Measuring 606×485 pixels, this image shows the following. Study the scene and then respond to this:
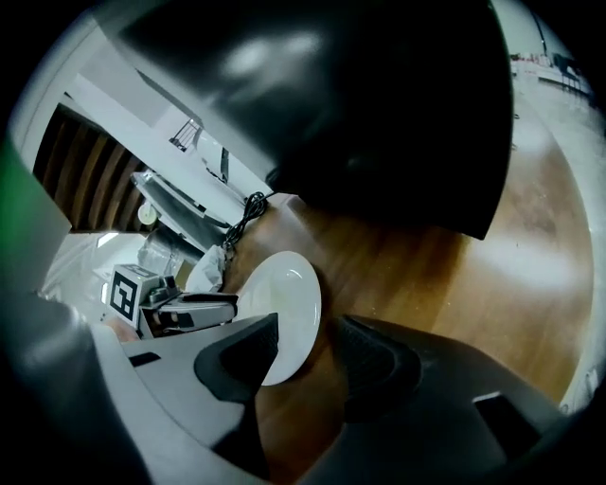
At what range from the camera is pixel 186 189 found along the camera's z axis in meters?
0.93

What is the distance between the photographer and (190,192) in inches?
37.66
